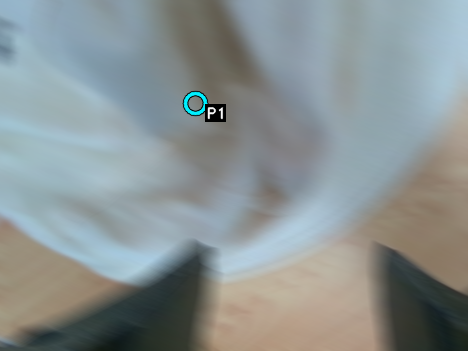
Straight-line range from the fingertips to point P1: 67 millimeters.
